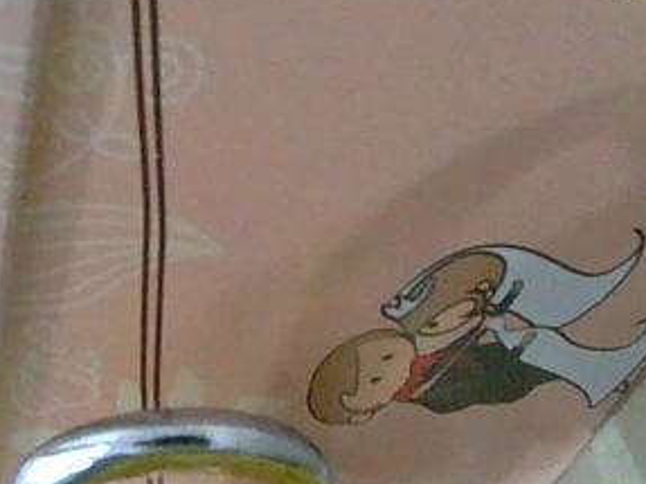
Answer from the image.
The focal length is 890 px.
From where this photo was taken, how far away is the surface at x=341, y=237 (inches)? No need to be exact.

3 inches

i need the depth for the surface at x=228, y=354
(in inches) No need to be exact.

3 inches

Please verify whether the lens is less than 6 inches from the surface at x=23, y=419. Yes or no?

yes

